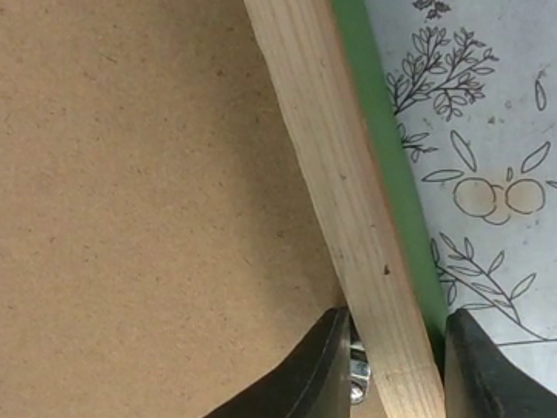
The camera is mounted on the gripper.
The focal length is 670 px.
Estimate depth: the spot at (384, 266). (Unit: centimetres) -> 13.1 centimeters
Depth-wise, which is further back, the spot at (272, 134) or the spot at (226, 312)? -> the spot at (226, 312)
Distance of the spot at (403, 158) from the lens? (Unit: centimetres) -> 13.7 centimeters
